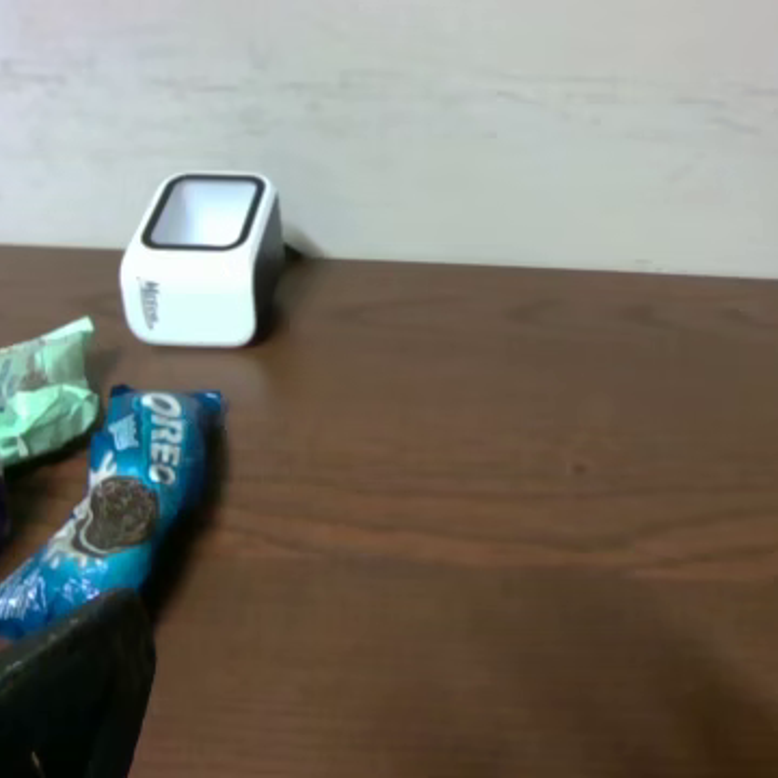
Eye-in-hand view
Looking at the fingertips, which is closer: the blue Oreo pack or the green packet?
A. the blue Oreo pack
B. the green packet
A.
